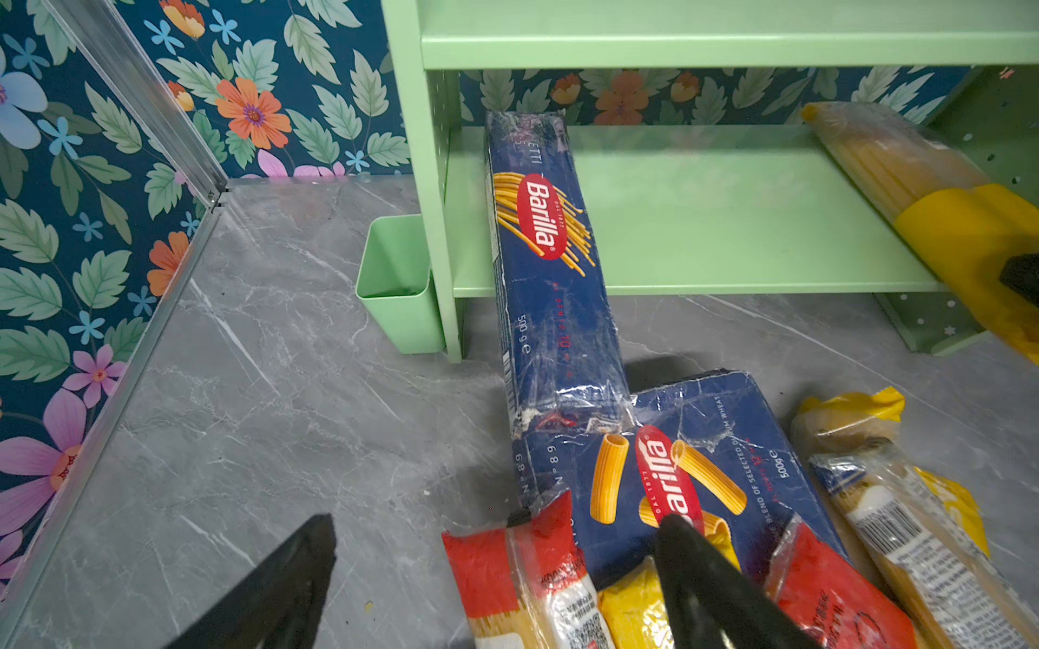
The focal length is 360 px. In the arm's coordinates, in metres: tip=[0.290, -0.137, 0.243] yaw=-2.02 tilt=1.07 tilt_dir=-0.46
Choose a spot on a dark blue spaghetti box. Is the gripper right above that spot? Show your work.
Dark blue spaghetti box: pixel (560, 355)
Spot straight below the gripper: (491, 571)
Error right in the picture ≈ 0.037 m
Error up in the picture ≈ 0.089 m
Picture right, in the arm's axes = (cos(yaw), sin(yaw)) = (cos(-2.02), sin(-2.02)) = (-0.434, -0.901)
Picture up, in the arm's axes = (-sin(yaw), cos(yaw)) = (0.901, -0.434)
Move = error right × picture right + error up × picture up = 0.037 × (-0.434, -0.901) + 0.089 × (0.901, -0.434) = (0.064, -0.072) m
Goal = tip + move = (0.290, -0.137) + (0.064, -0.072) = (0.354, -0.209) m
Distance to move = √(0.064² + (-0.072)²) = 0.096 m
Lined up (within 0.02 m)? 0.096 ≥ 0.02, so no
